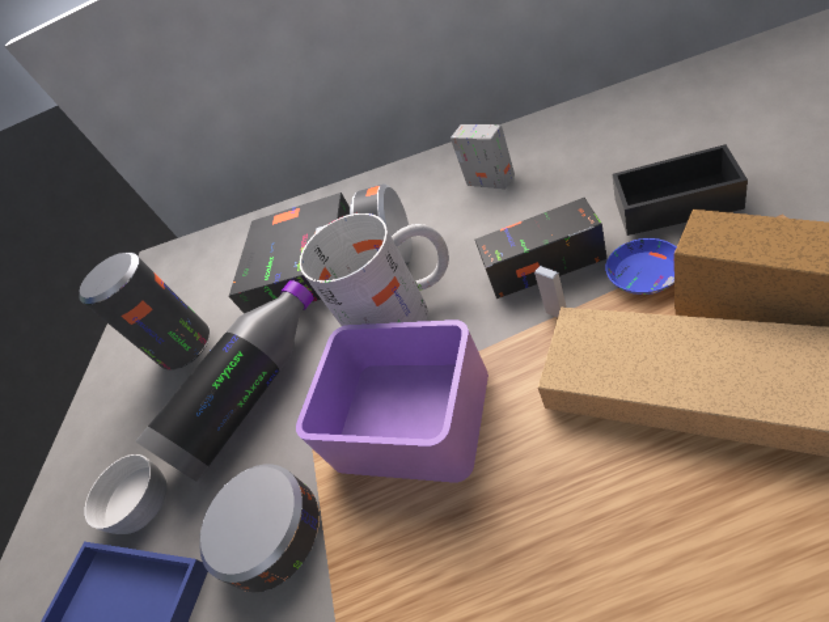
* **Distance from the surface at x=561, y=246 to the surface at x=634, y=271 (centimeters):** 6.3
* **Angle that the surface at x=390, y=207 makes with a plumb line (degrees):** 0
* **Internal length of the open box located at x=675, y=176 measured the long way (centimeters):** 8.7
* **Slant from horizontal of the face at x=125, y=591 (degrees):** 0
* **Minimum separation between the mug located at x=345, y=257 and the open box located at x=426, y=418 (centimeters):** 0.9
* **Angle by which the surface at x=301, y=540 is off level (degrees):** 90
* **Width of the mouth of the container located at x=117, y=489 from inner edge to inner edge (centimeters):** 6.3
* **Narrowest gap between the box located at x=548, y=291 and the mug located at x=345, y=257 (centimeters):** 8.7
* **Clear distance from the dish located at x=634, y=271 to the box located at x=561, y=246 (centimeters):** 0.7
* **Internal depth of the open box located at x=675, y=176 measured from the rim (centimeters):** 2.7
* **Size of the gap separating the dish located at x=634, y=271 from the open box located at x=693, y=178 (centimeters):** 2.1
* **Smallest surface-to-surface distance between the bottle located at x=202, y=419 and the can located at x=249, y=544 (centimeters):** 4.2
